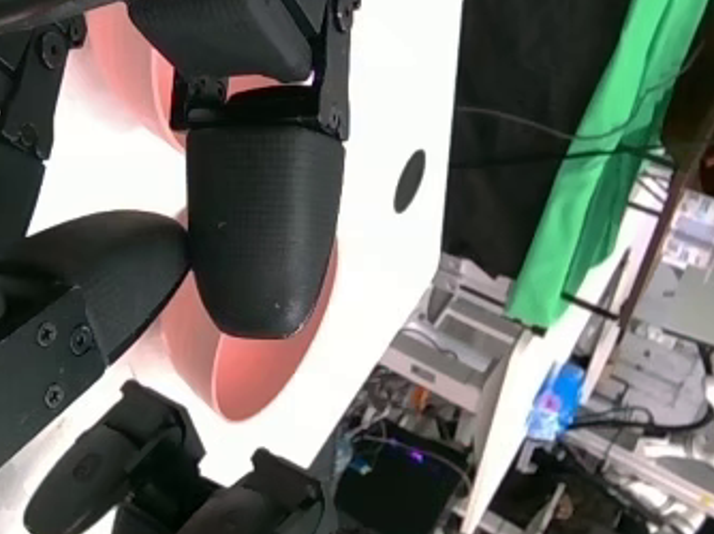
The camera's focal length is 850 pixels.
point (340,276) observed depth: 65 cm
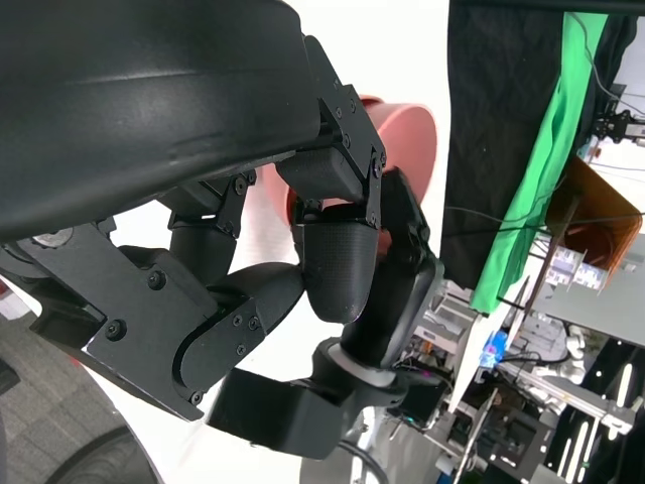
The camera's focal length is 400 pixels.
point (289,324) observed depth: 44 cm
